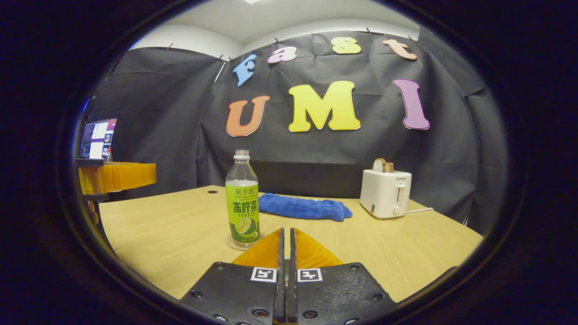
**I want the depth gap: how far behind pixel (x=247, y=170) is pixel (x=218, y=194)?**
44.0 cm.

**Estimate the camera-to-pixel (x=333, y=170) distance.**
66.9 cm.

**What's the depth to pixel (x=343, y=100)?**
64.0 cm.

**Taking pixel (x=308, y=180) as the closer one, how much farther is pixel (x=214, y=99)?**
24.8 cm.

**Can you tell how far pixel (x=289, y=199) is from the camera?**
60.6 cm.

